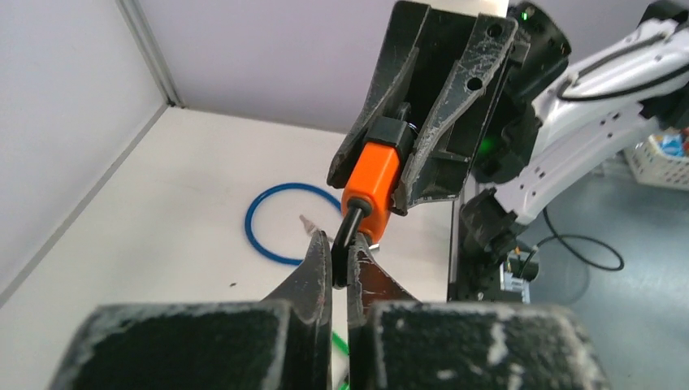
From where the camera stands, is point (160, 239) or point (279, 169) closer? point (160, 239)
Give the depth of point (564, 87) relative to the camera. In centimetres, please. 33.1
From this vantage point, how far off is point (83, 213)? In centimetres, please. 67.5
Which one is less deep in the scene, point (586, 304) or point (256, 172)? point (586, 304)
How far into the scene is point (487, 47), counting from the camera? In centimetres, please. 18.0
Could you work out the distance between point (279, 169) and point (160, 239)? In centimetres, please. 26.3
